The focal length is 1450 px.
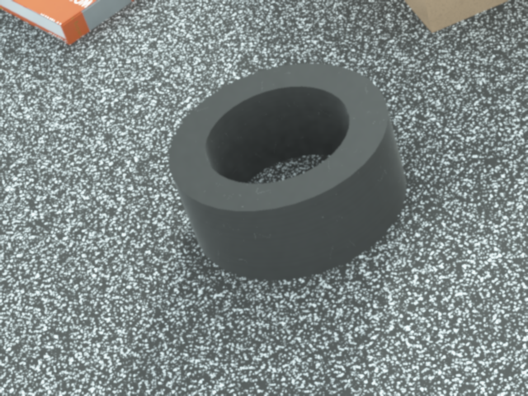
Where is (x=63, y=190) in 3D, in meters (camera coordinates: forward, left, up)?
(0.831, 0.114, 0.004)

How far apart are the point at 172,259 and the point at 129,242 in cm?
3.2

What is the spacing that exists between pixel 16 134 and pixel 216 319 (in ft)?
0.759

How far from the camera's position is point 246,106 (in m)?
0.770

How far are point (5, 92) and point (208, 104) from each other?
202 millimetres

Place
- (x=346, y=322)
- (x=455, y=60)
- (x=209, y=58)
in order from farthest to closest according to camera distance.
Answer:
1. (x=209, y=58)
2. (x=455, y=60)
3. (x=346, y=322)

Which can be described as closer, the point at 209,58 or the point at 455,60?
the point at 455,60

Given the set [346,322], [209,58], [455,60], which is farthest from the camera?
[209,58]

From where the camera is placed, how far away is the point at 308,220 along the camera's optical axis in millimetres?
703

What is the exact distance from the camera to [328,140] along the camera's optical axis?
2.571ft

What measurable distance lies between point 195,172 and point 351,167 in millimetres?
83

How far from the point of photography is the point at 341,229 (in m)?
0.713

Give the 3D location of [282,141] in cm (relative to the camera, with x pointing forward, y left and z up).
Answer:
(79.0, -1.0, 3.1)

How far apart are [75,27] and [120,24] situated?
0.095ft

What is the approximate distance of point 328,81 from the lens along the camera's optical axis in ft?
2.496

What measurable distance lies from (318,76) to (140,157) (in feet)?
0.418

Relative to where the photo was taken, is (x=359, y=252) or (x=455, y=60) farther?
(x=455, y=60)

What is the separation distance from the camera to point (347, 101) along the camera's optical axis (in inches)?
29.26

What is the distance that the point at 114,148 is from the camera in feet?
2.783

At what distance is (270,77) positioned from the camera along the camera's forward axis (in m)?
0.777

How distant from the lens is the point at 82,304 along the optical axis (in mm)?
754

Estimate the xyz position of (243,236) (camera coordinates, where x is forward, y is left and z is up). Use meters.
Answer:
(0.713, 0.010, -0.019)

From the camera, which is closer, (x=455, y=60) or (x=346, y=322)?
(x=346, y=322)
